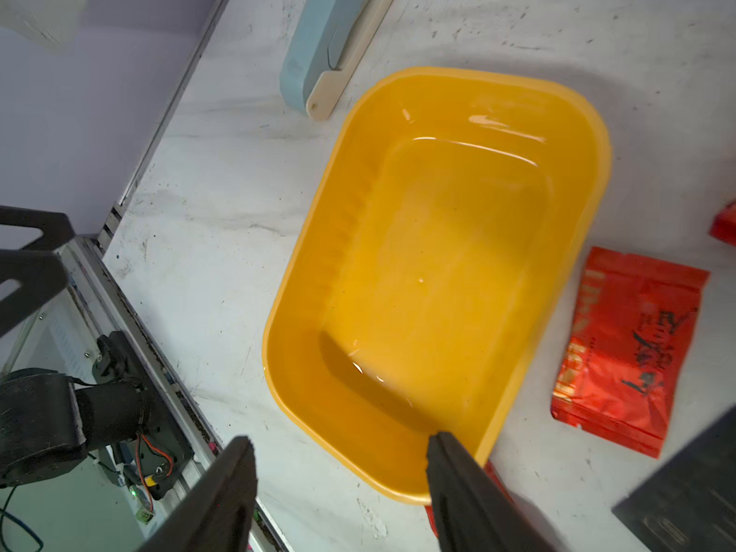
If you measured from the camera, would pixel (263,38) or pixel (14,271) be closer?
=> Looking at pixel (263,38) and pixel (14,271), the camera sits closer to pixel (14,271).
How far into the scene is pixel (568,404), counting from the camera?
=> Measured from the camera, pixel (568,404) is 21.6 centimetres away.
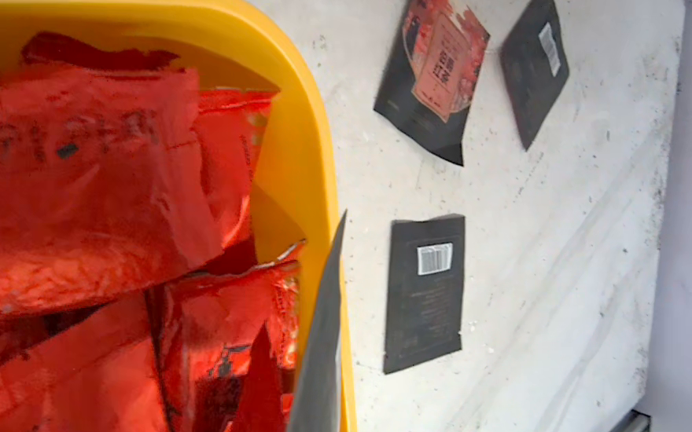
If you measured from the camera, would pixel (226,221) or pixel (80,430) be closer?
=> Looking at pixel (226,221) and pixel (80,430), the camera sits closer to pixel (80,430).
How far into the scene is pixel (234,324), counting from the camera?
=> Measured from the camera, pixel (234,324) is 17.6 centimetres away.
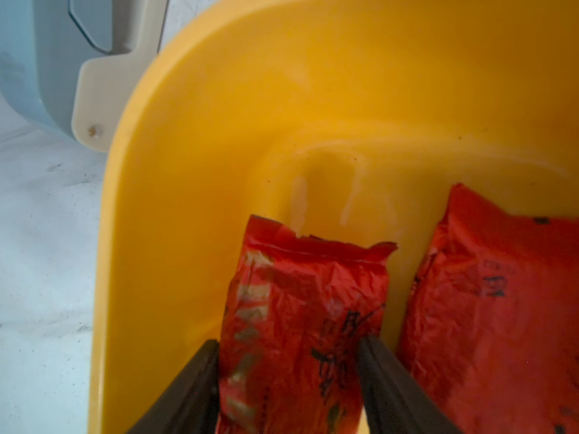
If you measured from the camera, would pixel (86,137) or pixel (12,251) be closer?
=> Looking at pixel (86,137) and pixel (12,251), the camera sits closer to pixel (86,137).
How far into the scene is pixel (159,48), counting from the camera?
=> Measured from the camera, pixel (159,48) is 13.8 centimetres away.
